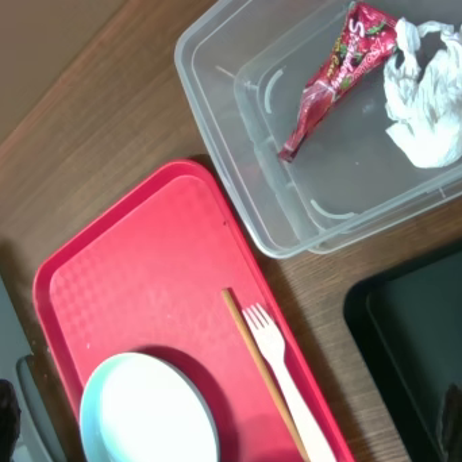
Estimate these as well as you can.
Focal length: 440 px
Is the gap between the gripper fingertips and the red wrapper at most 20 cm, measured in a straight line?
nope
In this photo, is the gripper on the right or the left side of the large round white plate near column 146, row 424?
right
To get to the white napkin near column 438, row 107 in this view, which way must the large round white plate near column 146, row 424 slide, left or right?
right
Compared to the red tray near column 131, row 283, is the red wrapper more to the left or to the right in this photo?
right
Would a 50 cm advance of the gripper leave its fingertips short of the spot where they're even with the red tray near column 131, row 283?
nope
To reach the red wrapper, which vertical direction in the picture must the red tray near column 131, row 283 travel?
up
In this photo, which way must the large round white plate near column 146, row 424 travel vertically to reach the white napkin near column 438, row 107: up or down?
up
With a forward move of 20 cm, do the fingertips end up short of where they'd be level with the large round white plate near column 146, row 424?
yep
